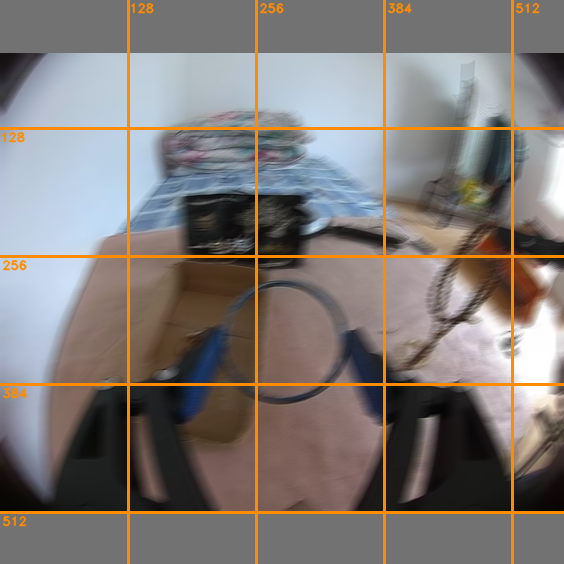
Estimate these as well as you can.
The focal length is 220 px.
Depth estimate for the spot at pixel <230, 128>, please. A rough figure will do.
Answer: 85cm
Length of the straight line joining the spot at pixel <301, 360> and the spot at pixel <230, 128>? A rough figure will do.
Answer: 103cm
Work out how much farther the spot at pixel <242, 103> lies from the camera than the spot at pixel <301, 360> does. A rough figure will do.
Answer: 84cm
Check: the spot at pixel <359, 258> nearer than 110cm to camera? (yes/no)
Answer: yes
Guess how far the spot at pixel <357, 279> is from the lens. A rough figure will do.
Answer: 44cm
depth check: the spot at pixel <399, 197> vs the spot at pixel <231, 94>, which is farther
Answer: the spot at pixel <399, 197>
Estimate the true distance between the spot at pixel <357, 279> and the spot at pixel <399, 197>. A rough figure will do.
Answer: 196cm
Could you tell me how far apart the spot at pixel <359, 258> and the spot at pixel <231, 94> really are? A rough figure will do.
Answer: 143cm
